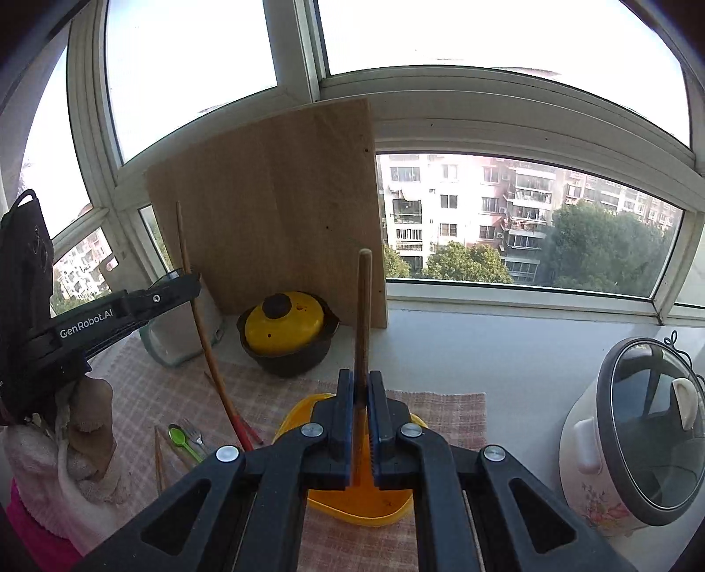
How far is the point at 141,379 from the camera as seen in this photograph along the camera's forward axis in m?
0.494

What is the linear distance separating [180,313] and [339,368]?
1.120 feet

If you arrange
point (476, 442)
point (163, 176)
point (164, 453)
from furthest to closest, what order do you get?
point (163, 176) → point (164, 453) → point (476, 442)

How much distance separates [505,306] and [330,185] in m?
0.431

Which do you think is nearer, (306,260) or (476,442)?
(476,442)

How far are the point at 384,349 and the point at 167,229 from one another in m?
0.584

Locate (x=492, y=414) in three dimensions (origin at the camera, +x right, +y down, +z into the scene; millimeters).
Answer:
(212, 168, 356)

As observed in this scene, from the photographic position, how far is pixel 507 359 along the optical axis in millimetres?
430

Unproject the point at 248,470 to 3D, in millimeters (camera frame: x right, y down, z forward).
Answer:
(-32, 49, 65)

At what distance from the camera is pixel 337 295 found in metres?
0.518

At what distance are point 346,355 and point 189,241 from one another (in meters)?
0.445

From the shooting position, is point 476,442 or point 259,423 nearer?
point 476,442

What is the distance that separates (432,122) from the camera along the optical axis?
1.039ft

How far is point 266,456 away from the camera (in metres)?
0.072

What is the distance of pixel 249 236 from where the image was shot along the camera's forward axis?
1.602ft

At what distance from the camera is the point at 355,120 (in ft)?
1.064

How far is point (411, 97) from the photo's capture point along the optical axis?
0.296 meters

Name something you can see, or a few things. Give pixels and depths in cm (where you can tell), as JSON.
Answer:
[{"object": "flowered rice cooker", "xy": [625, 445]}, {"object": "white sill", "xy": [507, 348], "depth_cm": 44.8}]
